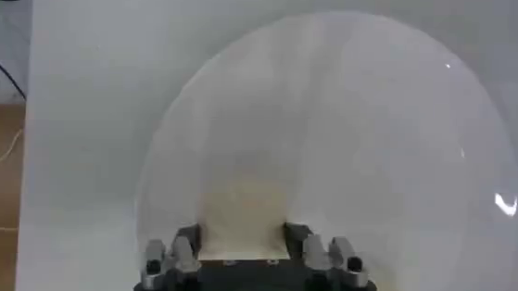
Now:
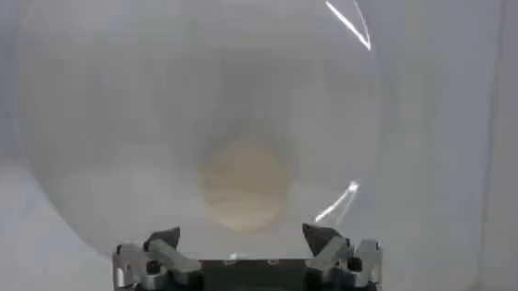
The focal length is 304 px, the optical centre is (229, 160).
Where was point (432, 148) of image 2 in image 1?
out of view
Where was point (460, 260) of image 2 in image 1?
out of view
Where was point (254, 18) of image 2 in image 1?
[380, 128]
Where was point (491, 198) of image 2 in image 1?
out of view
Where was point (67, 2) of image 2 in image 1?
[196, 115]
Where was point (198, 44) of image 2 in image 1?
[319, 153]
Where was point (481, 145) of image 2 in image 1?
out of view
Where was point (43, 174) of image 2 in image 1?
hidden
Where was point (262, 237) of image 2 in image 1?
out of view
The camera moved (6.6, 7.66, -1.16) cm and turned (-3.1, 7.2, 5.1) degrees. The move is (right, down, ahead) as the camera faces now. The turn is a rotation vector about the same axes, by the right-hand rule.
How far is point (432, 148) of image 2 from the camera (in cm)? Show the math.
In image 1: out of view, so can't triangulate
Depth by eye ~ 34.8 cm
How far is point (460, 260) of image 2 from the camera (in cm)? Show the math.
In image 1: out of view, so can't triangulate
Depth by eye ~ 38.1 cm
